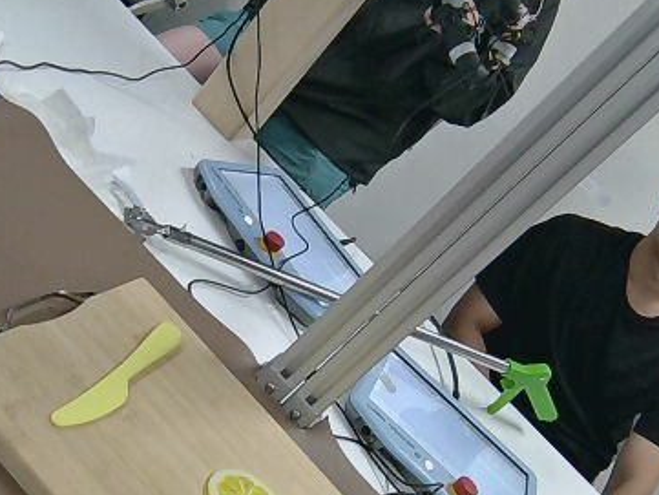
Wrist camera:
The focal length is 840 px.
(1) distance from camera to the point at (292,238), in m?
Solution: That's 1.212 meters.
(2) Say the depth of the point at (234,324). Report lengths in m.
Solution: Its depth is about 0.993 meters.
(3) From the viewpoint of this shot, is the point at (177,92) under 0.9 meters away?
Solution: nope
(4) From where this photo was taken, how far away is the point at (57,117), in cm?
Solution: The point at (57,117) sits about 93.1 centimeters away.
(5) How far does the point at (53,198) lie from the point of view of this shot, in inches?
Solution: About 28.9 inches from the camera.
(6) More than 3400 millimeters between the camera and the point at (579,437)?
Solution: nope
